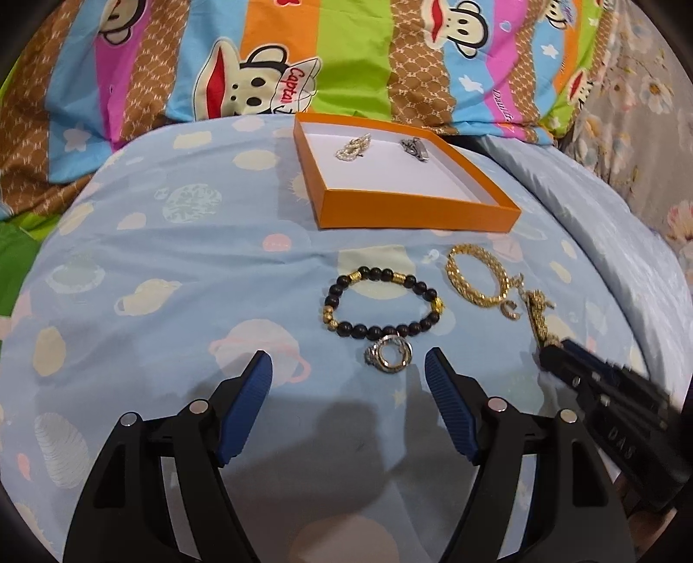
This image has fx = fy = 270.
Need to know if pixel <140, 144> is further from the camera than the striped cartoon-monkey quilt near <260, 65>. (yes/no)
No.
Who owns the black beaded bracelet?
Can't tell from the photo.
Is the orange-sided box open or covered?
The orange-sided box is open at the top.
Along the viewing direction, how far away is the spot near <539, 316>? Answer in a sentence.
The depth of the spot near <539, 316> is 0.170 m.
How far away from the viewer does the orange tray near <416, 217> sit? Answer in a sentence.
The distance between the lens and the orange tray near <416, 217> is 0.197 m.
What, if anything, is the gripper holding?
The gripper isn't holding anything.
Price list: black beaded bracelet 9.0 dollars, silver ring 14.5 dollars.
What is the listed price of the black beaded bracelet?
The black beaded bracelet is listed at 9.0 dollars.
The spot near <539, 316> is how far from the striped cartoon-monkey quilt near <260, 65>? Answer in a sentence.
The striped cartoon-monkey quilt near <260, 65> and the spot near <539, 316> sit about 0.498 m from each other.
